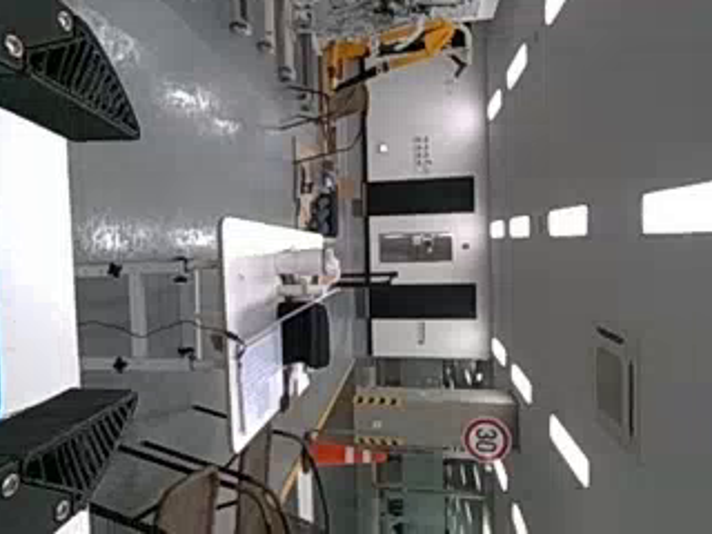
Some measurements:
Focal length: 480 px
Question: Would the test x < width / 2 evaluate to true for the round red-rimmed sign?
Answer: No

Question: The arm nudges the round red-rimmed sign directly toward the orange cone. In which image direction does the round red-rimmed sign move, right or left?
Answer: Left

